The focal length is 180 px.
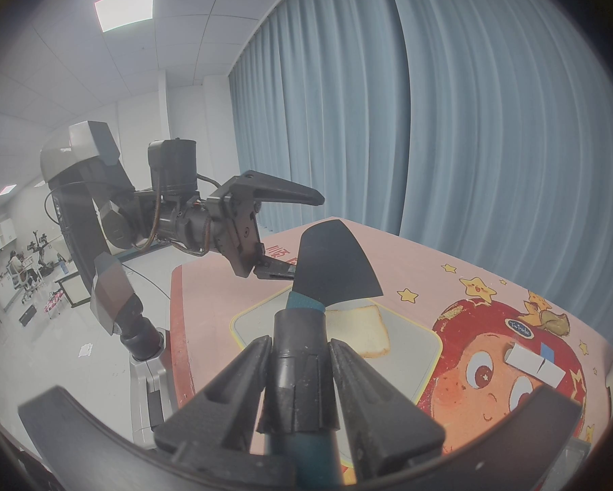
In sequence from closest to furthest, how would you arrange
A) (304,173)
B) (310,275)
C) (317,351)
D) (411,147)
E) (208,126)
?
(317,351), (310,275), (411,147), (304,173), (208,126)

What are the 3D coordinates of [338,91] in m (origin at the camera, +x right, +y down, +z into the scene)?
(0.221, -1.025, 0.935)

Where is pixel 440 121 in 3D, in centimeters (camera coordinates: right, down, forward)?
(63.4, -58.6, 59.8)

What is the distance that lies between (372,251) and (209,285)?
1.267 feet

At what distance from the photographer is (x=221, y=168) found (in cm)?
283.7

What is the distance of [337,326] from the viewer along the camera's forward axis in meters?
0.222

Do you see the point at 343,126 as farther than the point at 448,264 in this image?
Yes

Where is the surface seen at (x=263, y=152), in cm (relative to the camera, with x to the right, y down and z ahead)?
(-52.7, -115.8, 200.9)

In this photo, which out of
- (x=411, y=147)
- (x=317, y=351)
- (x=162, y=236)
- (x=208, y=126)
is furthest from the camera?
(x=208, y=126)

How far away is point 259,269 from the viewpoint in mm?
206

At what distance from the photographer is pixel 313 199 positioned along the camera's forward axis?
0.443 ft

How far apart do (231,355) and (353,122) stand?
1269mm

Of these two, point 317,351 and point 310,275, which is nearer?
point 317,351

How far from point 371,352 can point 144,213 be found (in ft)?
1.046

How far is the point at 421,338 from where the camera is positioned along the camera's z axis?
0.637 ft

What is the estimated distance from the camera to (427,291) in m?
0.277

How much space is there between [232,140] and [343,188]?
8.563 feet

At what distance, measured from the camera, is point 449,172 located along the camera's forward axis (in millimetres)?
637

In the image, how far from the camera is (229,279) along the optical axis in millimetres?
355

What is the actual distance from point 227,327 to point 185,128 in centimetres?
355.6

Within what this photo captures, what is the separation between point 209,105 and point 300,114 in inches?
91.20

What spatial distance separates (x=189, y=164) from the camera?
0.521ft
